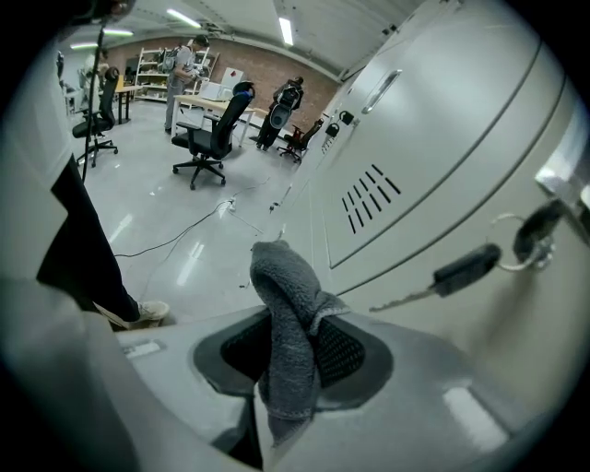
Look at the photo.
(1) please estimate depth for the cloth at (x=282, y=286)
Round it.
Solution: 9 cm.
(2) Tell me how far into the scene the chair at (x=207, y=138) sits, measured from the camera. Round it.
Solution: 113 cm.
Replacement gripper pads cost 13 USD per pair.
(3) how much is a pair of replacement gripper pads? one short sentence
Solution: A pair costs 13 USD.
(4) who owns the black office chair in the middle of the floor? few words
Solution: Can't tell from the photo
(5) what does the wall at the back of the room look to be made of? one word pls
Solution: Brick
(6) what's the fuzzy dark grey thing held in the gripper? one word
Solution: Cloth
